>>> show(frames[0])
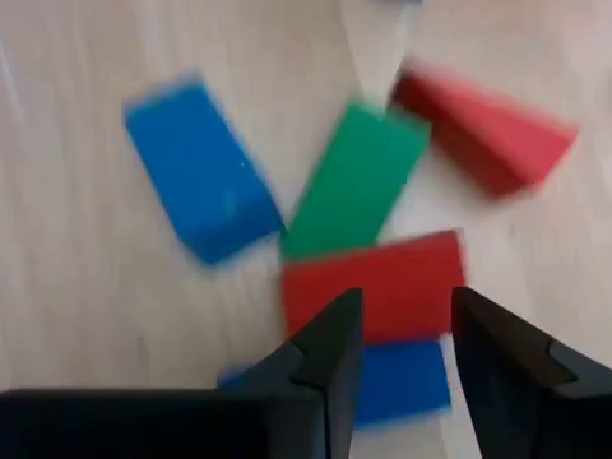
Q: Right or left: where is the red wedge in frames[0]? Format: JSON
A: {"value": "right"}
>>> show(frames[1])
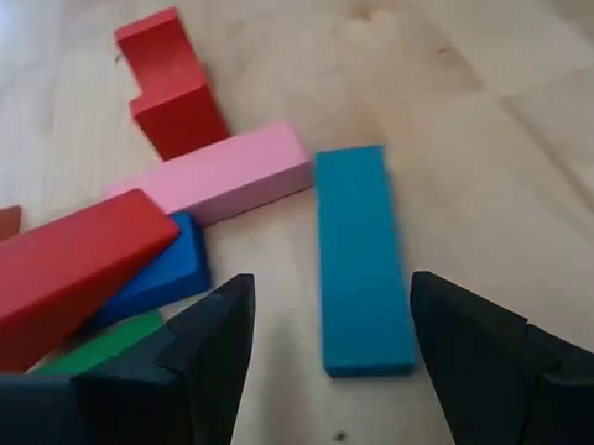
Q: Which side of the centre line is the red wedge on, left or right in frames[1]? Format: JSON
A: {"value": "left"}
